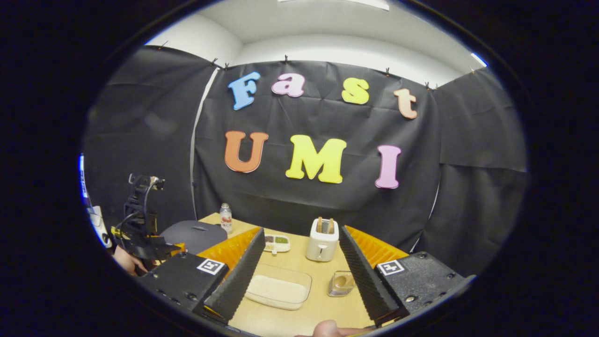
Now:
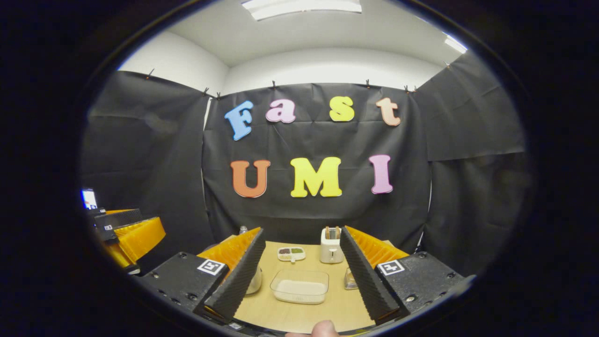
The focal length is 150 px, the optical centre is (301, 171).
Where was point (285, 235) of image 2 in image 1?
[271, 219]
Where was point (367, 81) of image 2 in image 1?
[387, 69]
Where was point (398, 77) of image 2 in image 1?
[420, 73]
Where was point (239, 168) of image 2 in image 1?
[234, 139]
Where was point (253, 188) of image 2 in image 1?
[245, 162]
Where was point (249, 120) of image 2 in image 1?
[253, 90]
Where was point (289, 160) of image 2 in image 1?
[289, 136]
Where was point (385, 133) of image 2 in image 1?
[399, 124]
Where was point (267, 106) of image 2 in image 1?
[275, 78]
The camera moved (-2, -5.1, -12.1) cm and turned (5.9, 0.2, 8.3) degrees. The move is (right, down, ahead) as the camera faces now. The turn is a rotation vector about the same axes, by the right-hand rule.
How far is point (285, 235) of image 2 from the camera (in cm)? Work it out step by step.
Same point in image 1: (271, 219)
Lens distortion: too large to triangulate
Depth by eye ≈ 103.7 cm
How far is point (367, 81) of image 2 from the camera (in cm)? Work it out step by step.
Same point in image 1: (387, 69)
Lens distortion: too large to triangulate
Depth by eye ≈ 109.2 cm
